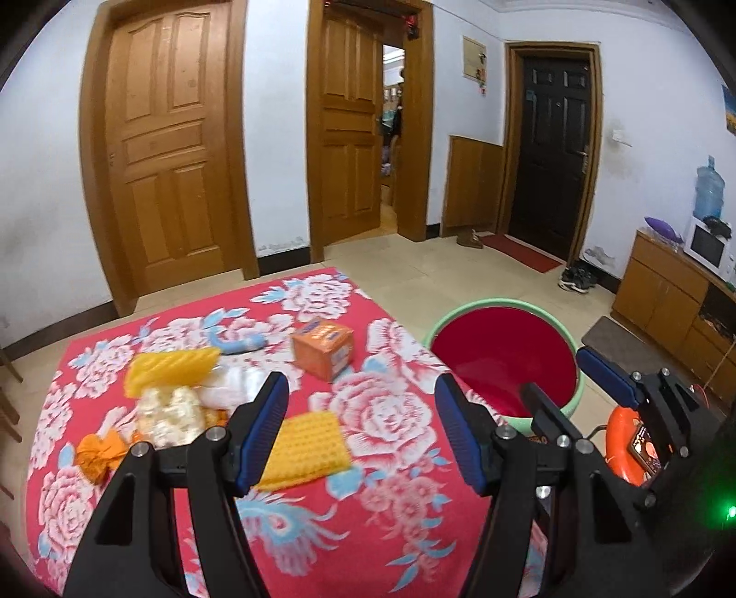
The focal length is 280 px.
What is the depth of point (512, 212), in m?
2.41
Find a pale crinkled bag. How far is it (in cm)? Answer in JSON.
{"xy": [169, 414], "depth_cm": 16.4}
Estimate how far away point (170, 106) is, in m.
1.02
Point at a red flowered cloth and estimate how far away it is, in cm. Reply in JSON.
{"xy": [391, 460], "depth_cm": 20.5}
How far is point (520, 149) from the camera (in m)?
2.07
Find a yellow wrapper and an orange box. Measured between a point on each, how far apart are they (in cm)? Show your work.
Yellow wrapper: pixel (169, 365), depth ~ 17.2 cm
Orange box: pixel (323, 347), depth ~ 26.0 cm
Offset across the image ~ 10.7 cm
Depth offset = 26.0 - 17.2 = 8.8 cm
Total distance = sqrt(offset across the image**2 + depth offset**2) = sqrt(10.7**2 + 8.8**2) = 13.9 cm
